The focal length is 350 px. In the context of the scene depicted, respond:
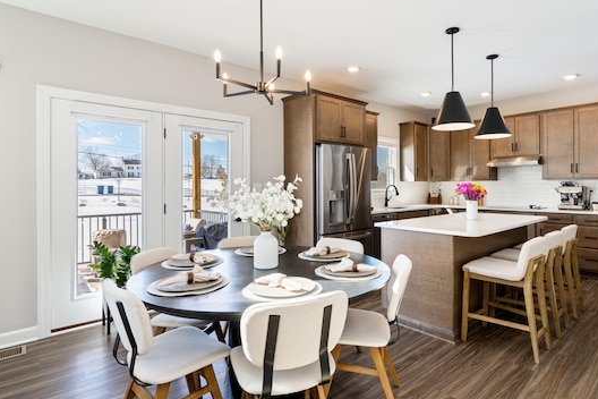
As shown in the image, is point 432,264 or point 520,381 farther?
point 432,264

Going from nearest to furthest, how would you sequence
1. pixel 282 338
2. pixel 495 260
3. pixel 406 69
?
pixel 282 338, pixel 495 260, pixel 406 69

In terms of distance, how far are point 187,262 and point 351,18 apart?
8.01 feet

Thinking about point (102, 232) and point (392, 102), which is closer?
point (102, 232)

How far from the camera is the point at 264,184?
453cm

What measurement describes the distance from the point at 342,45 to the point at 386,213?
8.78 ft

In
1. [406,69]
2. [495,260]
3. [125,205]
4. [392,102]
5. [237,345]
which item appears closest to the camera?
[237,345]

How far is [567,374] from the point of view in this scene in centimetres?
236

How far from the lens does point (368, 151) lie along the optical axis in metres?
4.94

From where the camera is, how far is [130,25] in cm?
325

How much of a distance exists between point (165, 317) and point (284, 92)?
170 cm

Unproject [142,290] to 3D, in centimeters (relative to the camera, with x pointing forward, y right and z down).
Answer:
(183, -78, 45)

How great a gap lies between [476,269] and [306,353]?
1.98 meters

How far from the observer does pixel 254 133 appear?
4.46 m

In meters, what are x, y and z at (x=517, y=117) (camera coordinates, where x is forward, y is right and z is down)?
(5.51, 3.62, -1.36)

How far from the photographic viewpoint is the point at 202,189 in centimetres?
407

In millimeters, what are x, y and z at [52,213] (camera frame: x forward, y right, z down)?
(3213, -2135, 118)

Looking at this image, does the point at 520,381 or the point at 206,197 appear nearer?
the point at 520,381

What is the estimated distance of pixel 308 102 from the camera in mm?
4383

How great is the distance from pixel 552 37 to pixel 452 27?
43.7 inches

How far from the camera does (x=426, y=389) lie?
228cm

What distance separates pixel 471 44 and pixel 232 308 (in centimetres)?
357

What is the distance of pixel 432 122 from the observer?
695cm
